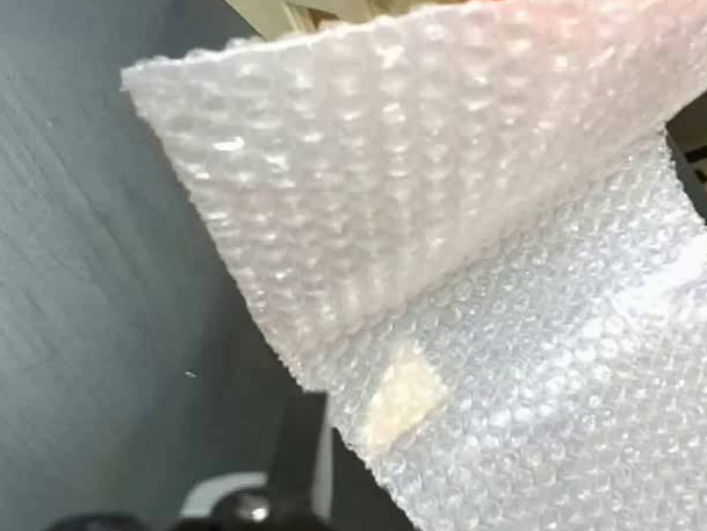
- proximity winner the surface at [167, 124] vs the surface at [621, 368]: the surface at [167, 124]
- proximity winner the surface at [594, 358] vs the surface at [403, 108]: the surface at [403, 108]
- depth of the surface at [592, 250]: 41 centimeters
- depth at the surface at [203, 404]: 37 centimeters
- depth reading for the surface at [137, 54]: 38 centimeters
